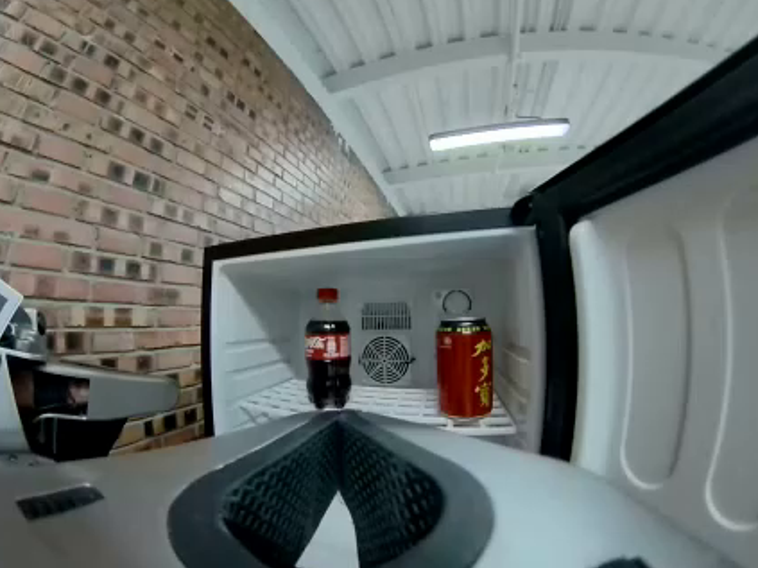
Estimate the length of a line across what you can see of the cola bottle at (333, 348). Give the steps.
True size ≈ 5.8 cm
Edges: (305, 348), (350, 348)
Size in the image = 350 - 305 = 45 px
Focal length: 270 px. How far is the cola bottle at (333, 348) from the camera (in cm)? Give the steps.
Depth = focal length × true size / size in the image = 270 × 5.8 / 45 = 34.8 cm
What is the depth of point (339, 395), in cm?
33.5
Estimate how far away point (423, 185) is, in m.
3.123
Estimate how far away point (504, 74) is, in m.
1.496
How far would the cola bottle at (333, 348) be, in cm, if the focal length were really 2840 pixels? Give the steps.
Depth = focal length × true size / size in the image = 2840 × 5.8 / 45 = 366.0 cm
